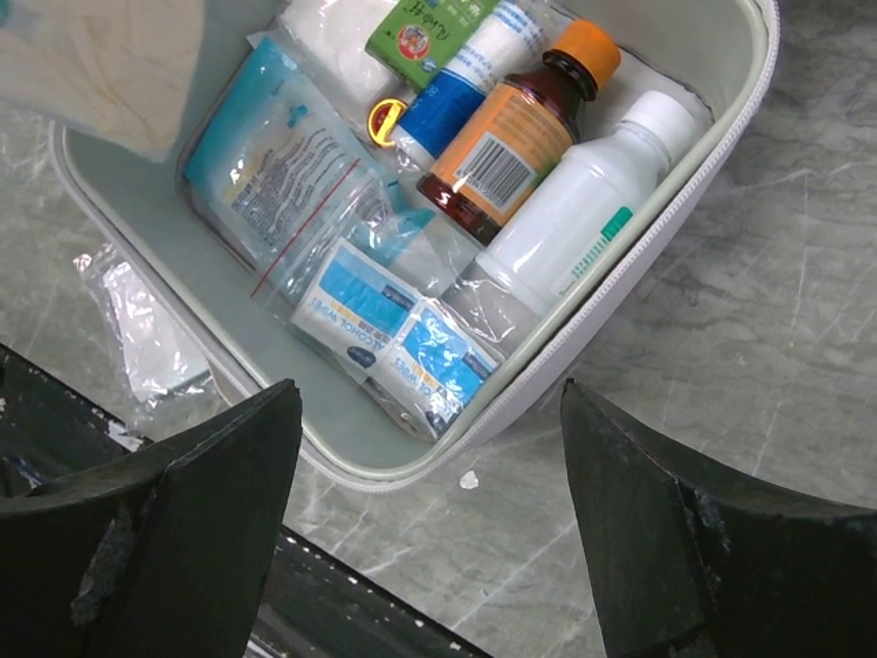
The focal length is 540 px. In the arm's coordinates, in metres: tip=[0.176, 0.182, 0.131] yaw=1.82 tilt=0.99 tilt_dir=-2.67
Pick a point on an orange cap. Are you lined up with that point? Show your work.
Orange cap: at (583, 40)
Where the gripper would land if lowered straight down: (475, 388)
Error right in the image ≈ 0.037 m
Error up in the image ≈ 0.143 m
Image right, in the arm's axes = (cos(yaw), sin(yaw)) = (cos(1.82), sin(1.82)) = (-0.247, 0.969)
Image up, in the arm's axes = (-sin(yaw), cos(yaw)) = (-0.969, -0.247)
Move = error right × image right + error up × image up = 0.037 × (-0.247, 0.969) + 0.143 × (-0.969, -0.247) = (-0.148, 0.001) m
Target = tip + move = (0.176, 0.182) + (-0.148, 0.001) = (0.028, 0.183) m
Distance to move = √((-0.148)² + 0.001²) = 0.148 m
Lined up (within 0.02 m)? 0.148 ≥ 0.02, so no
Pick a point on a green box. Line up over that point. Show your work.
Green box: at (421, 34)
Where the gripper would land if lowered straight down: (475, 388)
Error right in the image ≈ -0.037 m
Error up in the image ≈ 0.162 m
Image right, in the arm's axes = (cos(yaw), sin(yaw)) = (cos(1.82), sin(1.82)) = (-0.247, 0.969)
Image up, in the arm's axes = (-sin(yaw), cos(yaw)) = (-0.969, -0.247)
Move = error right × image right + error up × image up = -0.037 × (-0.247, 0.969) + 0.162 × (-0.969, -0.247) = (-0.148, -0.076) m
Target = tip + move = (0.176, 0.182) + (-0.148, -0.076) = (0.028, 0.106) m
Distance to move = √((-0.148)² + (-0.076)²) = 0.166 m
Lined up before the move (within 0.02 m)? 0.166 ≥ 0.02, so no
